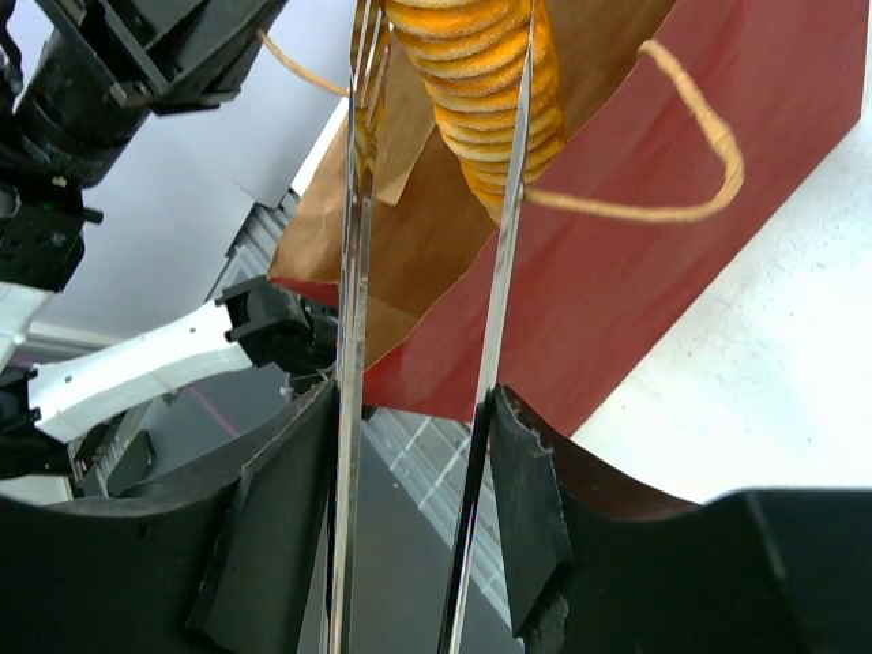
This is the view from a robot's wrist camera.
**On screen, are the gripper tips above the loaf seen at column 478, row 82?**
no

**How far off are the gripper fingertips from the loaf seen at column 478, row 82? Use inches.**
3.8 in

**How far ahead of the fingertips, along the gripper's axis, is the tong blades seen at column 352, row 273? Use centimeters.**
2.9 cm

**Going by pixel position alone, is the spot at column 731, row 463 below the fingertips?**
yes

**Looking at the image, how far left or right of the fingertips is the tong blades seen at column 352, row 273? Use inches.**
0.7 in left

